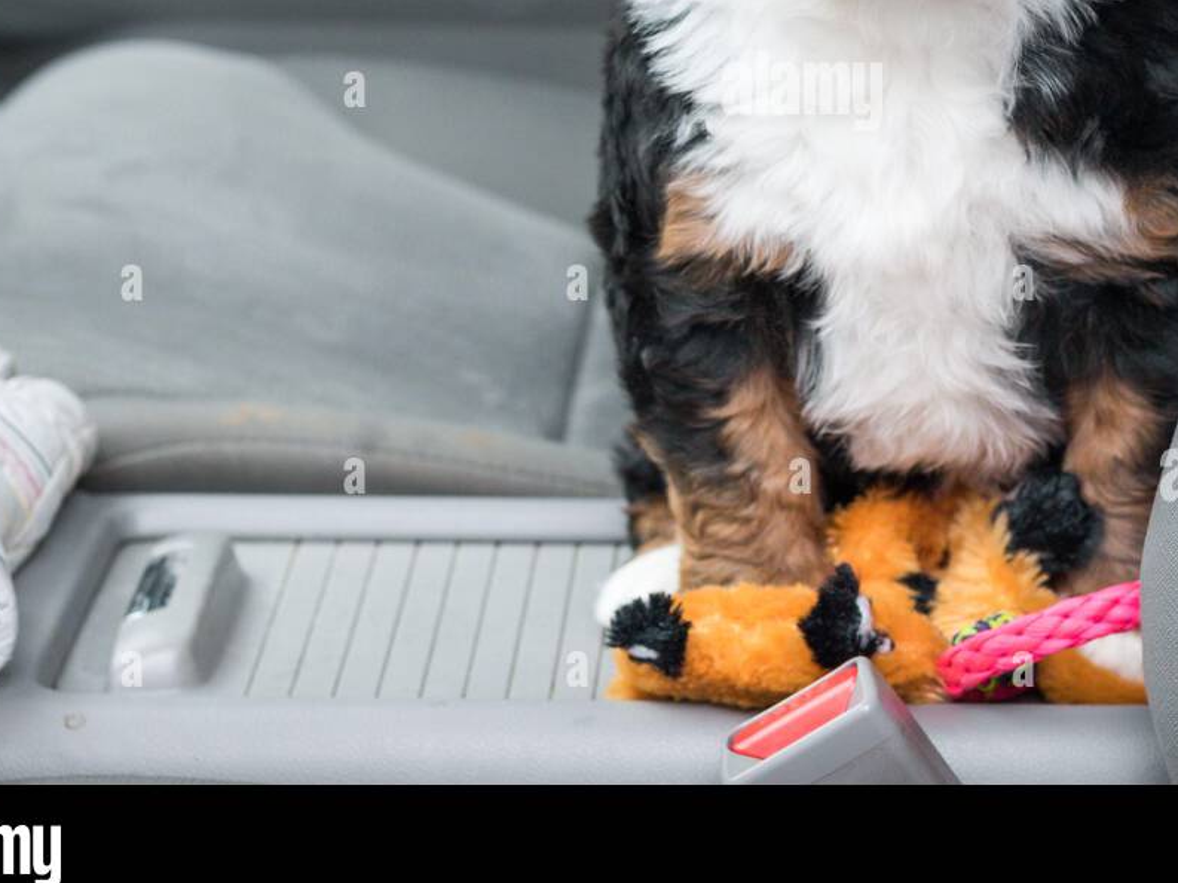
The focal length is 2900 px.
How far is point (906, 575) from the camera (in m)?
0.831
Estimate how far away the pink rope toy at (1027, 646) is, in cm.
82.0
